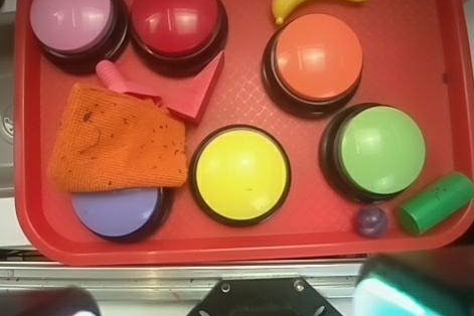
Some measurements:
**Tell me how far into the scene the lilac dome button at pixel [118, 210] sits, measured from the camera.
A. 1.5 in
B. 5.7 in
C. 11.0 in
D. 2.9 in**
C

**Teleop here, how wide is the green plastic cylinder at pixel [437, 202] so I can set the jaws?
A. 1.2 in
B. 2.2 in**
A

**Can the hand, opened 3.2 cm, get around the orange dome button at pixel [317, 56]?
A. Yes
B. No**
B

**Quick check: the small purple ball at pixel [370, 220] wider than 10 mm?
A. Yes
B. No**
A

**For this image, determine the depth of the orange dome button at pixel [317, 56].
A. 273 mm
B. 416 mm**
A

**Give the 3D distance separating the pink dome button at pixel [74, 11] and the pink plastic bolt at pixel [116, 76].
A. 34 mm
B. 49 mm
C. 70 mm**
C

